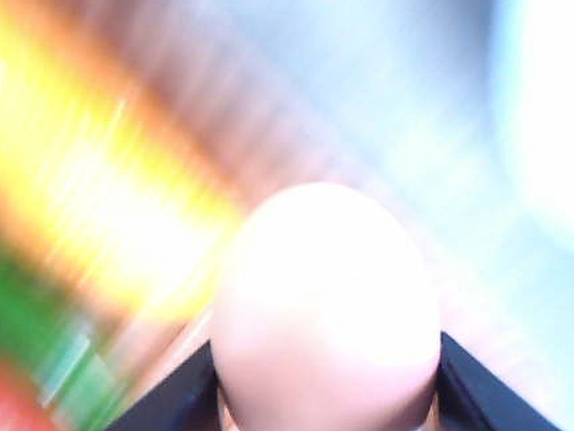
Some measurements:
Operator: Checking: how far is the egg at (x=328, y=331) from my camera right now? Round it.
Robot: 9 centimeters
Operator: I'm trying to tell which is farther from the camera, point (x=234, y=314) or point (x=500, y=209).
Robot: point (x=500, y=209)
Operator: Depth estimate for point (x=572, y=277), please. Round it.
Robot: 28 centimeters
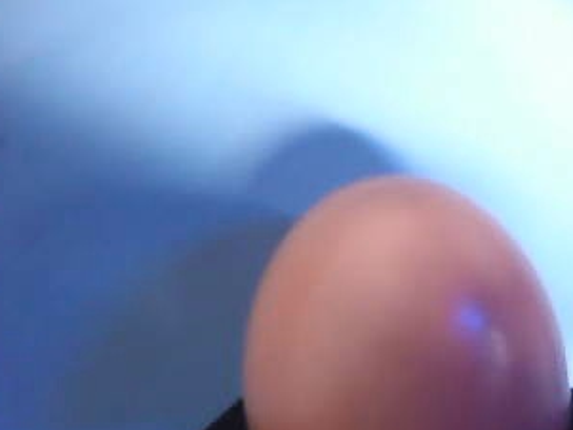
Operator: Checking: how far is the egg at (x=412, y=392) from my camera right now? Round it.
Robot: 10 centimeters
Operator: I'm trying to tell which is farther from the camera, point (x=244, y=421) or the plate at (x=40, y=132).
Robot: the plate at (x=40, y=132)
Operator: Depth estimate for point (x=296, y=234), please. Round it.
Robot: 11 centimeters
